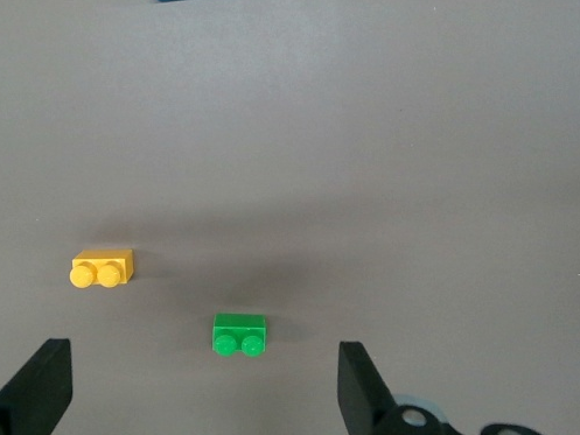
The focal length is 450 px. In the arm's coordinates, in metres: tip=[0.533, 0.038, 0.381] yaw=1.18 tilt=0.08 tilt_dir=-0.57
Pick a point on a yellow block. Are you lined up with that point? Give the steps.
Yellow block: at (109, 268)
Spot straight below the gripper: (232, 177)
Offset right in the image ≈ -0.141 m
Offset up in the image ≈ -0.095 m
Image right, in the arm's axes = (cos(yaw), sin(yaw)) = (cos(1.18), sin(1.18)) = (0.381, 0.925)
Image up, in the arm's axes = (-sin(yaw), cos(yaw)) = (-0.925, 0.381)
Move = offset right * image right + offset up * image up = -0.141 * (0.381, 0.925) + (-0.095) * (-0.925, 0.381) = (0.034, -0.167) m
Target = tip + move = (0.533, 0.038) + (0.034, -0.167) = (0.567, -0.129) m
Distance to move = sqrt(0.034^2 + (-0.167)^2) = 0.170 m
Lined up (within 0.02 m)? 0.170 >= 0.02, so no
